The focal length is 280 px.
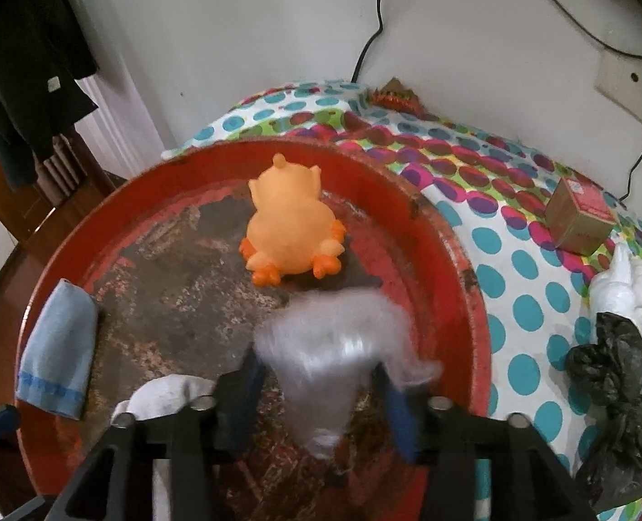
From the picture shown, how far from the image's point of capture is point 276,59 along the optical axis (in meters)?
0.349

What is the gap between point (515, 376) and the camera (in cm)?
11.9

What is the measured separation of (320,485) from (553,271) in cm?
20.5

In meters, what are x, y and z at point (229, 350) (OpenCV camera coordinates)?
(-0.052, 0.051, 0.148)

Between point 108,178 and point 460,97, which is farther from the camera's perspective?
point 108,178

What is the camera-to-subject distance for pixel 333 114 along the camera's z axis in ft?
0.877

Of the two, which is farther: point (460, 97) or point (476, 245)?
point (460, 97)

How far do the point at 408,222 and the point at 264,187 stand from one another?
8.9 cm

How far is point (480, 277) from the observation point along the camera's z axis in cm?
15.8

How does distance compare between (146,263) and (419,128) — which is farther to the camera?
(419,128)

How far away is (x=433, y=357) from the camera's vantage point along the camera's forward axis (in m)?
0.126

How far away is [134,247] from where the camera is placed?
21.0cm

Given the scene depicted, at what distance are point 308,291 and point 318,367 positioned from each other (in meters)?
0.080

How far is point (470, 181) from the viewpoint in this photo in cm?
21.4

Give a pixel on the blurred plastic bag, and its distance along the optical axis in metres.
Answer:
[335,343], 0.090 metres

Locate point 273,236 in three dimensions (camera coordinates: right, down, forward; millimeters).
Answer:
(-25, -13, 146)

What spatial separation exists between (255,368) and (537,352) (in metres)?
0.157

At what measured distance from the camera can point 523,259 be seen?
0.162m

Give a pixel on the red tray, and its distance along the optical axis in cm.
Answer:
(467, 288), 11.2 cm
